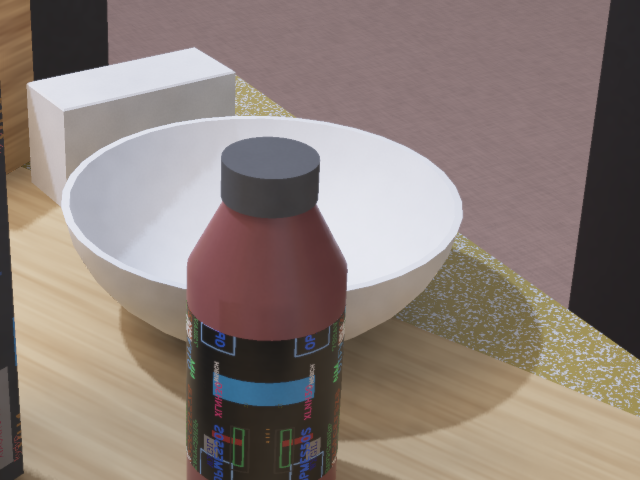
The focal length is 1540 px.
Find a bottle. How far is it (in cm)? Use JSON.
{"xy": [265, 323], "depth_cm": 46.4}
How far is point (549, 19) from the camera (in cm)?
281.5
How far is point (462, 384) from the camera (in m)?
0.582
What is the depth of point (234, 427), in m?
0.483
